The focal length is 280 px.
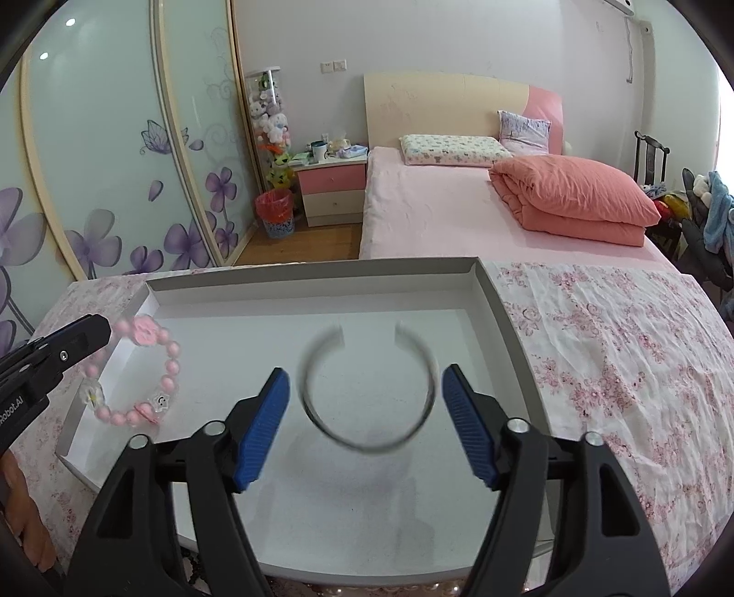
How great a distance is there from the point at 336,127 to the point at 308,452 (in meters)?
2.074

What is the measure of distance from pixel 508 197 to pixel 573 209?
331 mm

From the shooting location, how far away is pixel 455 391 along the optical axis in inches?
3.90

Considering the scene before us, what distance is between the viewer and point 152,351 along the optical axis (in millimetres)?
201

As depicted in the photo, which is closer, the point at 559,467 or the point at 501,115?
the point at 559,467

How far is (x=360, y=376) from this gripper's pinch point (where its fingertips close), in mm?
52

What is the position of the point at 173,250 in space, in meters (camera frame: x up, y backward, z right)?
(0.233, -1.129, -0.938)

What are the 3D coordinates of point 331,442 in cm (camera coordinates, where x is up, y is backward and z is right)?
(-8.2, -14.6, -2.0)

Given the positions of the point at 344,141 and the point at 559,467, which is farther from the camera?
the point at 344,141

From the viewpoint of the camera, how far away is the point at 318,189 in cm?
173.1

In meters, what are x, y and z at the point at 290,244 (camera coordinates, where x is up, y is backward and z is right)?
(0.350, -1.787, -0.496)

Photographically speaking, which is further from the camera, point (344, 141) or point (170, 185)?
point (344, 141)

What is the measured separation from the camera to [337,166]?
5.312 feet

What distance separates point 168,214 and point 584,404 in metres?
1.520

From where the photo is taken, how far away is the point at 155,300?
24.1cm

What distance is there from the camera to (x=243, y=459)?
65mm

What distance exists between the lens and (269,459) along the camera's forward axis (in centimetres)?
13.8

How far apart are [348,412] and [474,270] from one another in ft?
0.475

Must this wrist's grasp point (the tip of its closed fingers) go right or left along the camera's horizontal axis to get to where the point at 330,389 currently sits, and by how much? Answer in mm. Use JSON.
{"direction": "left", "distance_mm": 24}

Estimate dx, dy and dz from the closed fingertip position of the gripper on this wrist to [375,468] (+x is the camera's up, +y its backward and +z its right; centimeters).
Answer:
(-5.5, -0.4, 0.4)

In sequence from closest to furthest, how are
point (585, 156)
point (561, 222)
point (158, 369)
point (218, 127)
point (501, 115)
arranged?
point (158, 369)
point (561, 222)
point (218, 127)
point (501, 115)
point (585, 156)

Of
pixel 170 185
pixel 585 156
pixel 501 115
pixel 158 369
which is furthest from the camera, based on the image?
pixel 585 156

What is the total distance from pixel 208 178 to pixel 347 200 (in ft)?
2.944

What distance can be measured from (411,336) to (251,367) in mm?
118

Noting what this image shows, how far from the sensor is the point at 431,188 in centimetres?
118.6

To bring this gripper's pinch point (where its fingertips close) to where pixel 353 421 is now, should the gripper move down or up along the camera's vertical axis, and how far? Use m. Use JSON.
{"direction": "down", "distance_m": 0.036}

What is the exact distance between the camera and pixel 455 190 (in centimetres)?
116.4
